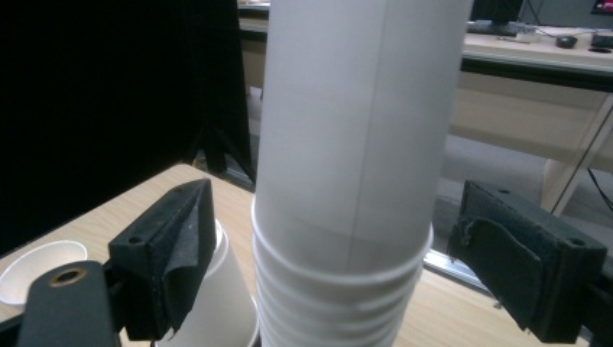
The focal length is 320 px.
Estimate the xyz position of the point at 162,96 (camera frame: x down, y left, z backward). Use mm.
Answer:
(-327, 606, -1326)

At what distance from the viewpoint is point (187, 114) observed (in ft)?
4.958

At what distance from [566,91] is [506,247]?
1.494 m

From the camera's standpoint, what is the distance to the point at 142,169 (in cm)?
133.2

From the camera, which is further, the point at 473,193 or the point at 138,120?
the point at 138,120

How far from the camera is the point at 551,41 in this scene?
4.260 feet

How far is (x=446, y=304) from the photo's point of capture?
42.9 centimetres

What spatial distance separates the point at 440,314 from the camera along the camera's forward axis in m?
0.416

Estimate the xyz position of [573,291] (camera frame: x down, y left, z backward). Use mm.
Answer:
(24, -55, -64)

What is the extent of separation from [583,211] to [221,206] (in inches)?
72.53

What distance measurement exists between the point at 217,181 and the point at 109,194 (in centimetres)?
78.1

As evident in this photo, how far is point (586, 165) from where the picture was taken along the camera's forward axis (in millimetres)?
1251

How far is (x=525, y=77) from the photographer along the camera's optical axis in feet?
2.792

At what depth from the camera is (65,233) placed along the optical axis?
0.560 metres

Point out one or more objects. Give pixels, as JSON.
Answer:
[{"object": "top cup", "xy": [353, 123]}]

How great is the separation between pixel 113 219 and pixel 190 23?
1.032m

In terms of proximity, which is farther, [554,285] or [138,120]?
[138,120]

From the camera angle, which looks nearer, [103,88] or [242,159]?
[103,88]
